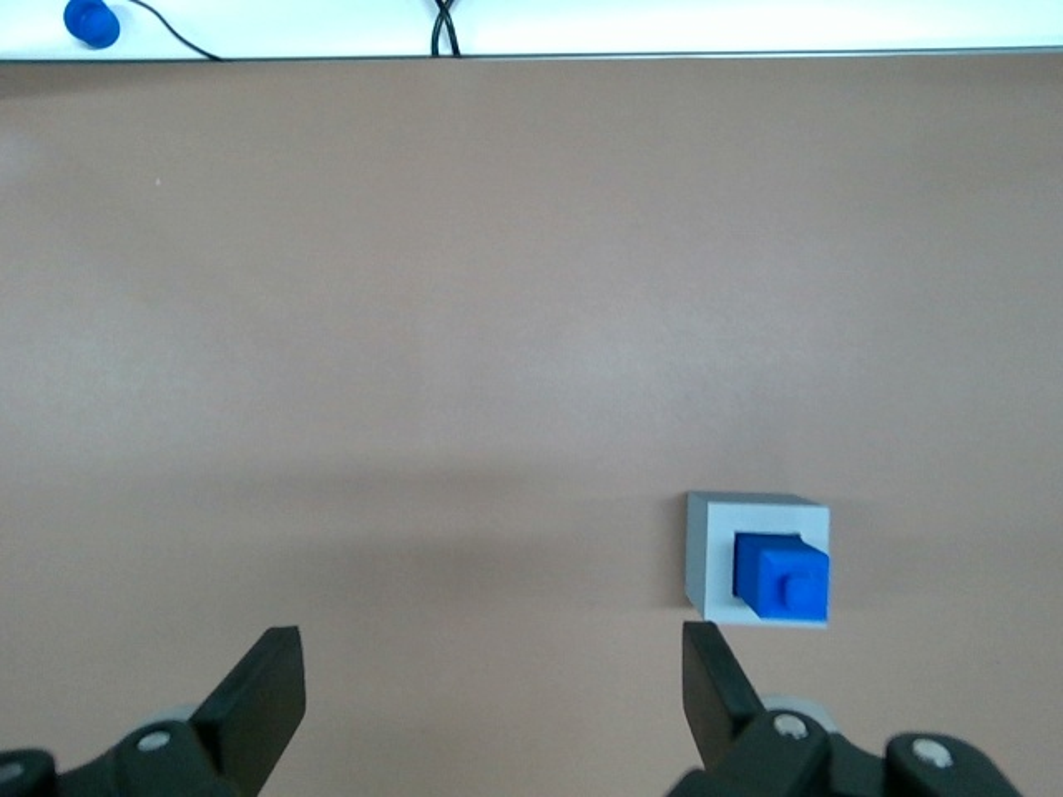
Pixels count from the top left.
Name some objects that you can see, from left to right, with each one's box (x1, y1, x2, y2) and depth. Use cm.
- light blue square block: [686, 491, 830, 628], 48.7 cm
- blue cube: [734, 533, 829, 623], 43.2 cm

